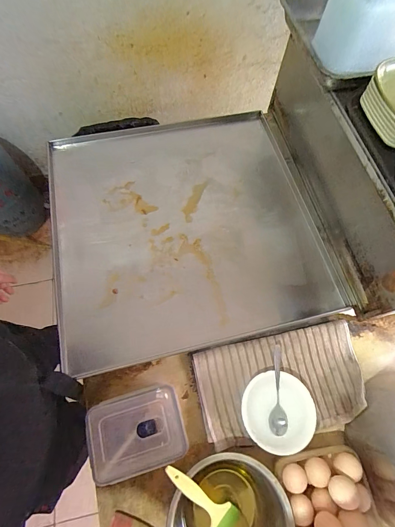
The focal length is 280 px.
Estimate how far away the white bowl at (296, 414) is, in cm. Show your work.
Edges: (281, 371), (281, 456)
Physical size parallel to the image plane ≈ 16.5 cm
Apparent size = 456 - 371 = 85 px
Distance = focal length · physical size / apparent size = 280 · 16.5 / 85 = 54.4 cm
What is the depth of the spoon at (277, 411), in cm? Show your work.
Edges: (278, 344), (277, 436)
Physical size parallel to the image plane ≈ 18.0 cm
Apparent size = √((278 - 277)² + (436 - 344)²) = 92 px
Distance = focal length · physical size / apparent size = 280 · 18.0 / 92 = 54.8 cm
